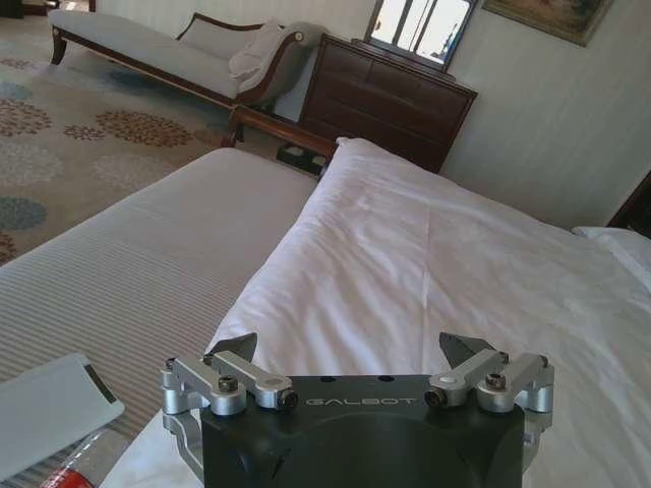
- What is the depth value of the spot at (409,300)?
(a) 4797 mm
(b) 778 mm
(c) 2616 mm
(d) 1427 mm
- (b) 778 mm
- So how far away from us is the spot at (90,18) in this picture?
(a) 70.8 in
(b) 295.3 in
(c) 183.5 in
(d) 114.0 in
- (d) 114.0 in
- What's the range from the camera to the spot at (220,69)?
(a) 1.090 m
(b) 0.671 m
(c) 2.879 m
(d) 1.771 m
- (c) 2.879 m
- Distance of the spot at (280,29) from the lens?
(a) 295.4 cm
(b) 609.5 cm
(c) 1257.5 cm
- (a) 295.4 cm
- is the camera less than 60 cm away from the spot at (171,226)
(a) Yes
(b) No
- (b) No
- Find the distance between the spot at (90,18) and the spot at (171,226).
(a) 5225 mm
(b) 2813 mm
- (b) 2813 mm
